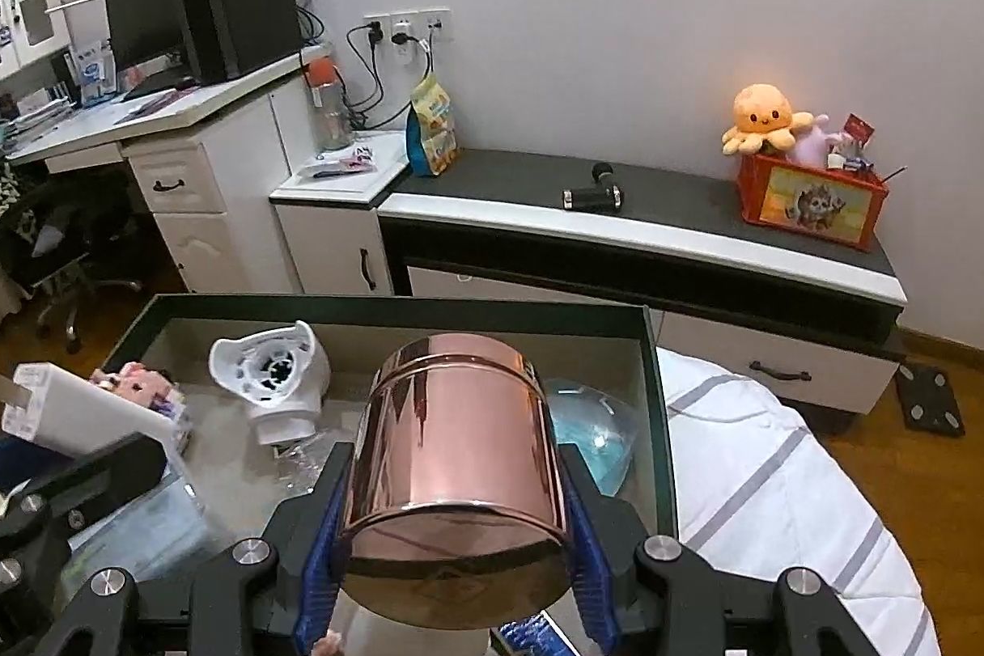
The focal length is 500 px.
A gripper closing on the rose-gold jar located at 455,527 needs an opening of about 1.6 in.
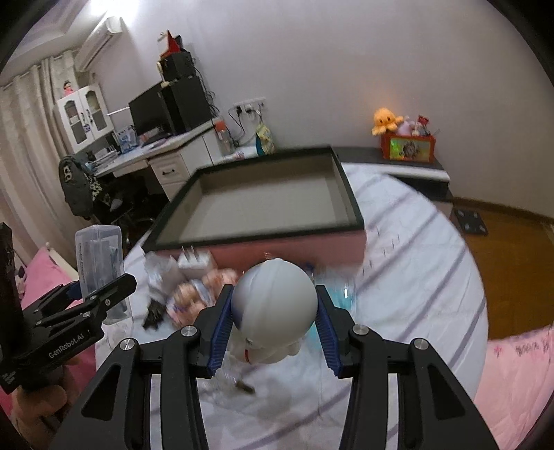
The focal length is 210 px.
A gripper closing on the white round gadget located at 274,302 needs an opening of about 1.7 in.
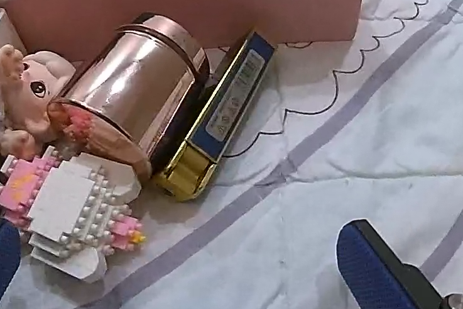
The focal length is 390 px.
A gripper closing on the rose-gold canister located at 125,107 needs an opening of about 2.2 in.
